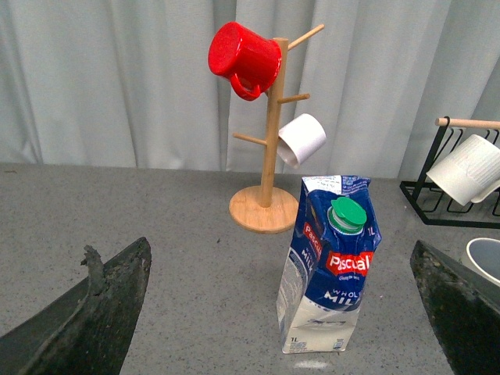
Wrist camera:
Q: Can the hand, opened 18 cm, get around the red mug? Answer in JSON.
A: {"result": true}
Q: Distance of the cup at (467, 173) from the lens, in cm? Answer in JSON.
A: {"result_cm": 50.5}
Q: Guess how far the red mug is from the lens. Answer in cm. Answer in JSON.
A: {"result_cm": 37.2}
